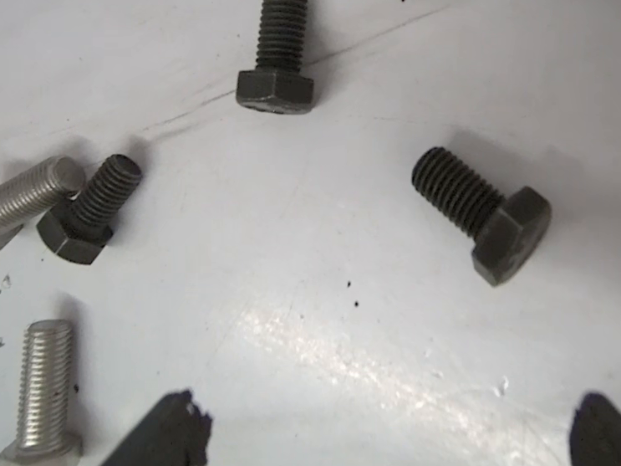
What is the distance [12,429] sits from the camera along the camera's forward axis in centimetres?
26.3

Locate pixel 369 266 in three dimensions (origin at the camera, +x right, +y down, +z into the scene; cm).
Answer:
(1.8, 0.8, 17.0)

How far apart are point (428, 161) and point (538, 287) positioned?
0.042 meters

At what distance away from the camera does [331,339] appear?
7.14 inches

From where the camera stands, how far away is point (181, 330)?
0.692ft

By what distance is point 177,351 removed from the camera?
21.3 centimetres

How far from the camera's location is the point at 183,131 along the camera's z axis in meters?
0.197

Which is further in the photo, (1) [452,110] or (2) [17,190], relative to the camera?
(2) [17,190]

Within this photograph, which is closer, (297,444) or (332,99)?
(332,99)

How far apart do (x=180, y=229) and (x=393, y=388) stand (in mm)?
86

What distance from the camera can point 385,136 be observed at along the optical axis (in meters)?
0.160

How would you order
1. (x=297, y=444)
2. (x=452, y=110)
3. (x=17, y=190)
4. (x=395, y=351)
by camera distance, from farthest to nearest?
(x=17, y=190), (x=297, y=444), (x=395, y=351), (x=452, y=110)

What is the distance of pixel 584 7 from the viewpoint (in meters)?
0.127

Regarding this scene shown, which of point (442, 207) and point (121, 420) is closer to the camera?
point (442, 207)

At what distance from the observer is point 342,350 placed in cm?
18.0

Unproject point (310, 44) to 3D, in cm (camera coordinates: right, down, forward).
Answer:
(0.0, -5.4, 16.7)

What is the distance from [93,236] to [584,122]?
0.536ft

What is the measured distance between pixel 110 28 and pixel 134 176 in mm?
53

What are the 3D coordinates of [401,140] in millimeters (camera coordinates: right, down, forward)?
(26, -25, 158)

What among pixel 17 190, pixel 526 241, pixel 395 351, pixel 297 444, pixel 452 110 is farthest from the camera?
pixel 17 190

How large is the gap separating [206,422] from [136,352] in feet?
0.115

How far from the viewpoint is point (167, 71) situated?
0.643 feet

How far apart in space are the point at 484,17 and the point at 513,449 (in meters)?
0.108
